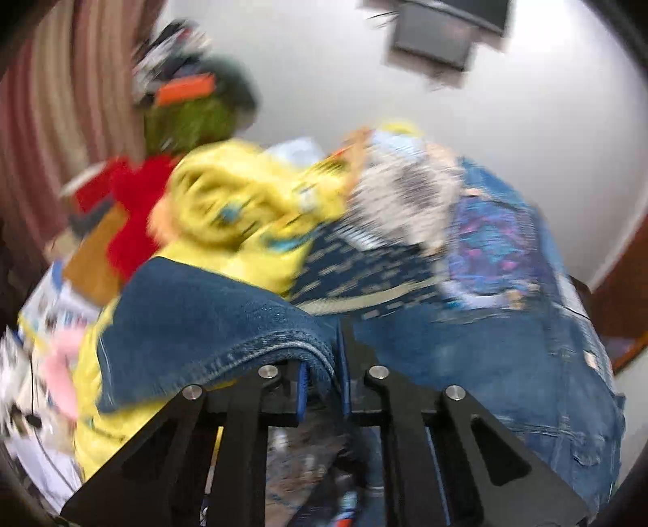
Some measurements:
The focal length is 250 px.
Looking at the yellow garment near x=239, y=211 and the spot at pixel x=318, y=185, the camera sits closer to the yellow garment near x=239, y=211.
The segment joining the yellow garment near x=239, y=211 and the red cloth near x=134, y=211 has a length of 0.19 metres.
Of the spot at pixel x=209, y=173 and the spot at pixel x=359, y=65, the more remote from the camera is the spot at pixel x=359, y=65.
